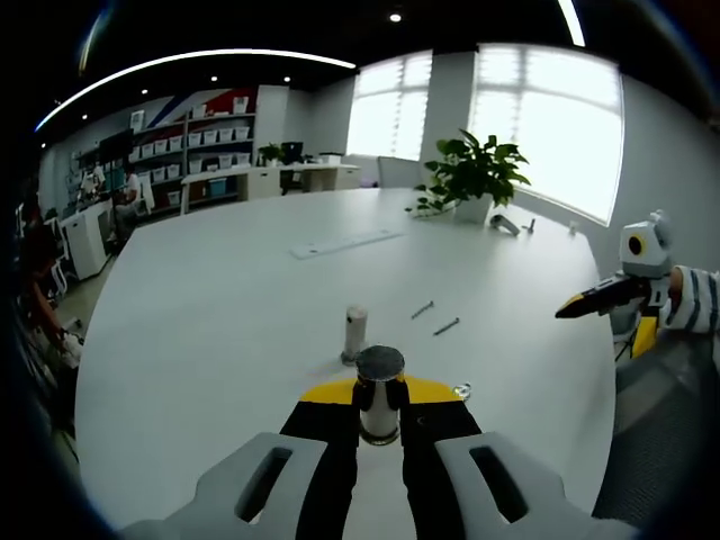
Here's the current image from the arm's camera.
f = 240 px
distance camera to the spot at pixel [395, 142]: 126.3 in
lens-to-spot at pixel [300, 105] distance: 174.6 in
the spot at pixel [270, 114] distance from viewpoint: 159.2 in
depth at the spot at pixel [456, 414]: 2.8 in
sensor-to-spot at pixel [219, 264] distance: 15.0 in
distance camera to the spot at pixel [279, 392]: 7.6 in
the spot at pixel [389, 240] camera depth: 22.4 in
